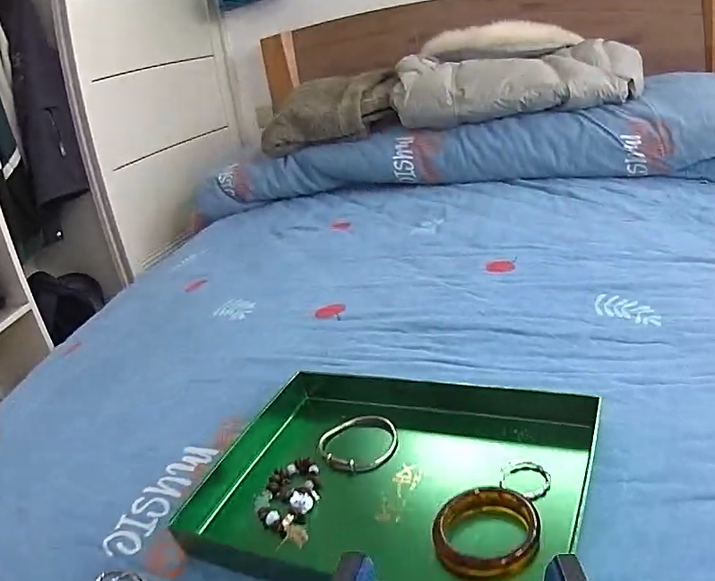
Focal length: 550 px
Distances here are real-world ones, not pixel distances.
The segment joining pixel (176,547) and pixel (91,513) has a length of one hundred thirty-eight millimetres.
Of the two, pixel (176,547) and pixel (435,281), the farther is pixel (435,281).
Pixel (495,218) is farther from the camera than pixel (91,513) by five hundred thirty-two millimetres.
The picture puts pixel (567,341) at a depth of five hundred seventy-five millimetres.
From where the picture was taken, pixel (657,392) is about four hundred fifty-six millimetres away.
